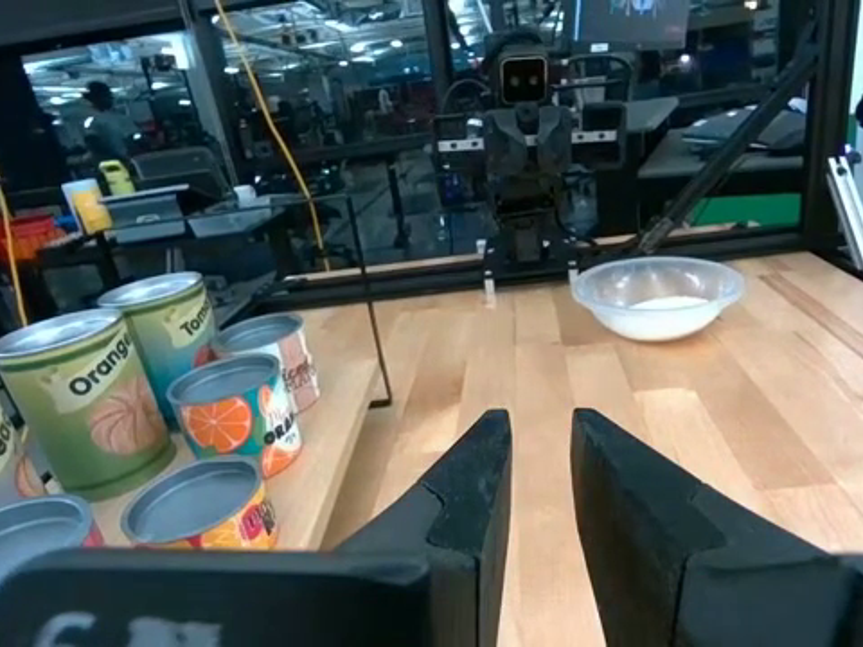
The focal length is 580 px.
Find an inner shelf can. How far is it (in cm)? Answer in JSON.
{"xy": [268, 335], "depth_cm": 41.1}
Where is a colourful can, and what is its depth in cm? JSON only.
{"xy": [229, 398], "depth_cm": 31.4}
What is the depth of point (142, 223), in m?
2.006
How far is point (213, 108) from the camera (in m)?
3.269
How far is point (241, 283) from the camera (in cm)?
301.8
